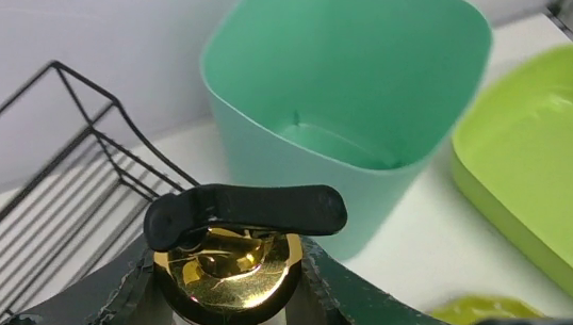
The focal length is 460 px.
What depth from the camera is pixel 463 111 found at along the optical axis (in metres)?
0.363

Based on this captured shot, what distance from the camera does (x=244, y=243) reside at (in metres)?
0.109

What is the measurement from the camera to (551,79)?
68.3cm

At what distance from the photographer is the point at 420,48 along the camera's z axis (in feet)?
1.598

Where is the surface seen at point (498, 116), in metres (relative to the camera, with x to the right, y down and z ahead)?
(0.286, -0.061, 0.662)

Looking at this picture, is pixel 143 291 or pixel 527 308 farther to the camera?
pixel 527 308

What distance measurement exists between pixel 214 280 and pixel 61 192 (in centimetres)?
58.5

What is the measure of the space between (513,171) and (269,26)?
1.260ft

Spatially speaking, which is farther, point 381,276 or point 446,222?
point 446,222

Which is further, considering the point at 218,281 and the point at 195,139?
the point at 195,139

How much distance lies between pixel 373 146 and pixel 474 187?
0.136 meters

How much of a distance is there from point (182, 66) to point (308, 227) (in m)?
0.534

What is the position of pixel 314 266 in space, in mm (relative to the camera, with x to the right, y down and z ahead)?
(6, 23, 103)

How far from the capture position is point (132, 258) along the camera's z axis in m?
0.104

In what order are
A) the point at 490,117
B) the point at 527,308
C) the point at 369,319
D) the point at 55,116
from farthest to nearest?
the point at 490,117, the point at 55,116, the point at 527,308, the point at 369,319

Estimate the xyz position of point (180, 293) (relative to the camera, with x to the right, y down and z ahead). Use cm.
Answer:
(-2.5, 3.1, 10.5)

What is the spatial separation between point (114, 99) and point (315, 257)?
0.387 m

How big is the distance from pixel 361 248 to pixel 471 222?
14.8cm

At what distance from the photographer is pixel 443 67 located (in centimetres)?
46.8

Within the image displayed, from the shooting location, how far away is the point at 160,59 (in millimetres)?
567

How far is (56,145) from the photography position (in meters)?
0.611

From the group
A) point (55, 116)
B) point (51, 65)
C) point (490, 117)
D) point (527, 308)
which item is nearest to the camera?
point (51, 65)

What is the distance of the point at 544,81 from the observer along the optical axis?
680 mm
